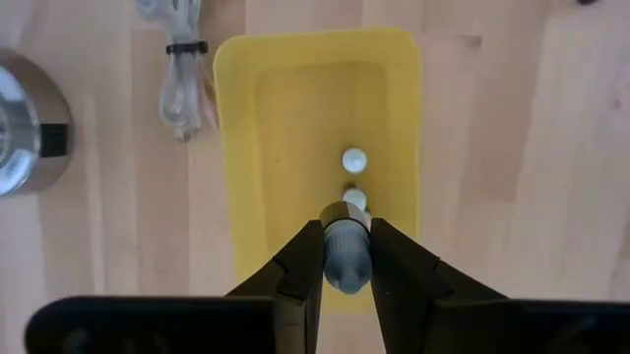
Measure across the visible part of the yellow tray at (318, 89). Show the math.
Real size ~ 16.1 cm
Edge pixels: (225, 160), (419, 140)
Size in pixels = sqrt((419 - 225)**2 + (160 - 140)**2) = 195 px
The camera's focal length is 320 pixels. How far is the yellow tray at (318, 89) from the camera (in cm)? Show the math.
Depth = focal length * real size / size in pixels = 320 * 16.1 / 195 = 26.4 cm
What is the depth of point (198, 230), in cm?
27.9
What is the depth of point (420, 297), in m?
0.061
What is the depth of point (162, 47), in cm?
25.7
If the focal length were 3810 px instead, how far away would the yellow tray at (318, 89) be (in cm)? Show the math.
Depth = focal length * real size / size in pixels = 3810 * 16.1 / 195 = 314.6 cm
